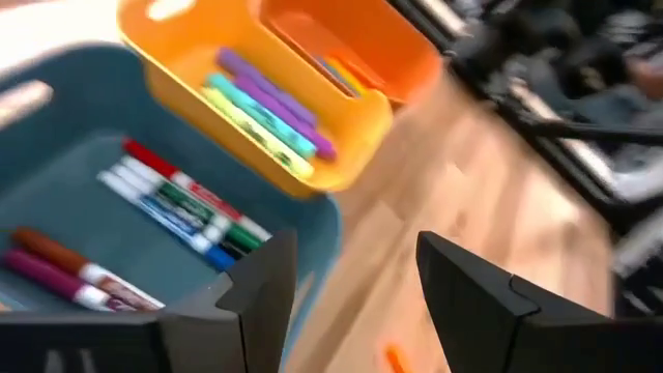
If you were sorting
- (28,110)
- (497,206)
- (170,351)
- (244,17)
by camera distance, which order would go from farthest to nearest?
1. (497,206)
2. (244,17)
3. (28,110)
4. (170,351)

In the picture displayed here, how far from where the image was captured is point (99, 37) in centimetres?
31.4

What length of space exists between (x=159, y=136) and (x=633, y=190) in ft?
2.519

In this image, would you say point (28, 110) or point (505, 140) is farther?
point (505, 140)

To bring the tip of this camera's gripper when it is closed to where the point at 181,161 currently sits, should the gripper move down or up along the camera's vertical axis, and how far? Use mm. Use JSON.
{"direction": "up", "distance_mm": 43}

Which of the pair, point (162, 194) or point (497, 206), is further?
point (497, 206)

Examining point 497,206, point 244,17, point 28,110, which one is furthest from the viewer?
point 497,206

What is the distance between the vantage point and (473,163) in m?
0.522

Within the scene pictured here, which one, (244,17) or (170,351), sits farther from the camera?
(244,17)

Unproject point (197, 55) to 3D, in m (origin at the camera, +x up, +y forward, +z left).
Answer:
(0.135, 0.337, 0.139)

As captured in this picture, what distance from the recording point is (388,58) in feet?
1.593

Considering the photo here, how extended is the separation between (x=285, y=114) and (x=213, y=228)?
0.460 feet

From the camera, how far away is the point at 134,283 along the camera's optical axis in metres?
0.234

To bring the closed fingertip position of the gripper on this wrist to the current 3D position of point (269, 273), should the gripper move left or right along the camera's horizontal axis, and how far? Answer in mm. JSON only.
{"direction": "left", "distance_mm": 24}

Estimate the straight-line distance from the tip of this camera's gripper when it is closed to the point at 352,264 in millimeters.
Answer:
232

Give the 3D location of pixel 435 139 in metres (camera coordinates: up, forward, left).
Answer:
(0.075, 0.504, -0.152)

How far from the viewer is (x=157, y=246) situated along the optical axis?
253 millimetres

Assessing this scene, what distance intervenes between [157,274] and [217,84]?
0.598 feet

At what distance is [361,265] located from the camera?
0.338 m

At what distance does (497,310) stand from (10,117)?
0.286 meters

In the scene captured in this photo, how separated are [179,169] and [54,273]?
0.114m

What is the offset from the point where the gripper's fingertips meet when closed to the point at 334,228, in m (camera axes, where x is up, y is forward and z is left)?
(-0.011, 0.145, 0.010)

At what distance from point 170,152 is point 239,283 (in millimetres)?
250

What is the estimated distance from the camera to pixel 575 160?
2.133ft

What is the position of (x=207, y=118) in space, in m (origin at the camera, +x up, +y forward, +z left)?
(0.054, 0.254, 0.096)

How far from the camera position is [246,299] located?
62mm

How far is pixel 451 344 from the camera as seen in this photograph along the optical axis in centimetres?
8.3
